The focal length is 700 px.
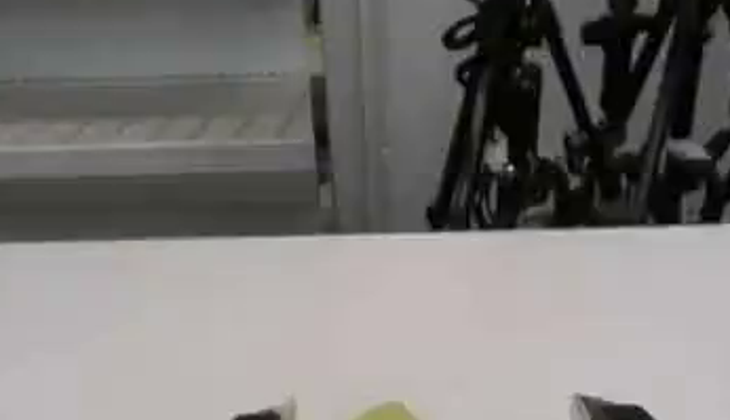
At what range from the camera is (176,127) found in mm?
1008

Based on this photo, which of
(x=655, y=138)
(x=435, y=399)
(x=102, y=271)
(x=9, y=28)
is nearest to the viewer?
(x=435, y=399)

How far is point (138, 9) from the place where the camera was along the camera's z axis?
1.24 meters

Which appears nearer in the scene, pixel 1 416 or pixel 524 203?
pixel 1 416

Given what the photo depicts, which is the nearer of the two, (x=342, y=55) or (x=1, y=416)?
(x=1, y=416)

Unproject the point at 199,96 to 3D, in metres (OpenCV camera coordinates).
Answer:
(-0.260, -0.178, 1.156)

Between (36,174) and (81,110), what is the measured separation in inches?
7.57

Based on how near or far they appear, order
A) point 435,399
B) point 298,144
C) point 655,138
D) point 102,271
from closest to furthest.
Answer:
1. point 435,399
2. point 102,271
3. point 298,144
4. point 655,138

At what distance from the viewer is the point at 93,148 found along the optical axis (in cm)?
92.6

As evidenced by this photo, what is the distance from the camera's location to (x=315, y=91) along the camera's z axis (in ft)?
2.57

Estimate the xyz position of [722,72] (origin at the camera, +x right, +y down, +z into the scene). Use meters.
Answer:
(0.637, -0.244, 1.214)

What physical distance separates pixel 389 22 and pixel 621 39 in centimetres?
53.2

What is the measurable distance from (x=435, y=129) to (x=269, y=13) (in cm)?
38.8

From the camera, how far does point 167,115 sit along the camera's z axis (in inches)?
41.91

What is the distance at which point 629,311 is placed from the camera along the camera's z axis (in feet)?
1.20

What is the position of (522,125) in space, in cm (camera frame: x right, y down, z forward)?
(20.4, -10.8, 90.2)

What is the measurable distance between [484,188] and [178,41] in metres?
0.61

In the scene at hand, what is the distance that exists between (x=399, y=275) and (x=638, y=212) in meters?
0.68

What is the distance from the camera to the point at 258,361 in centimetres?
34.7

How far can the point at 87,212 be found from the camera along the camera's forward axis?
132.3 centimetres

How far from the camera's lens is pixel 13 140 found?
3.186 feet

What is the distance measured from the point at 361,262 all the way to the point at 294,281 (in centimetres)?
4.6

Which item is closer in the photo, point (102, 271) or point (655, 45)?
point (102, 271)
